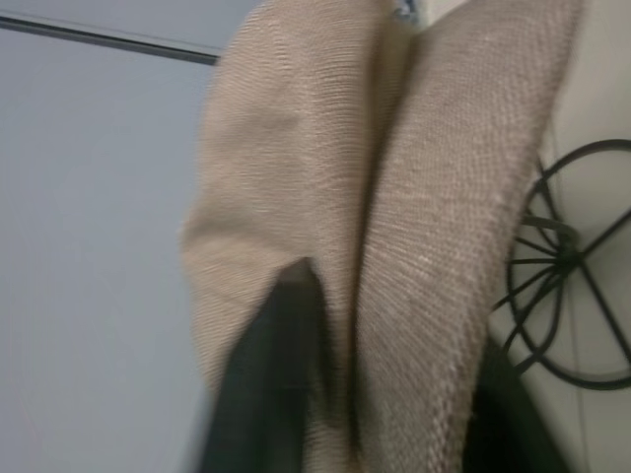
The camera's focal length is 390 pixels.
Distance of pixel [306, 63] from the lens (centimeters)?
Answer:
9.0 centimeters.
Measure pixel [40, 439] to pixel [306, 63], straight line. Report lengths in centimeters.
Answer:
56.2 centimeters.
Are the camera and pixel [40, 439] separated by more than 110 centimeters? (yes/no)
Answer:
No.
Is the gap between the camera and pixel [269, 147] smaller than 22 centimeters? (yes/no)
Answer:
Yes.
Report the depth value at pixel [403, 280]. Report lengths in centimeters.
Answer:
6.4 centimeters.
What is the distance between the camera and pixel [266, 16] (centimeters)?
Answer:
10.8 centimeters.
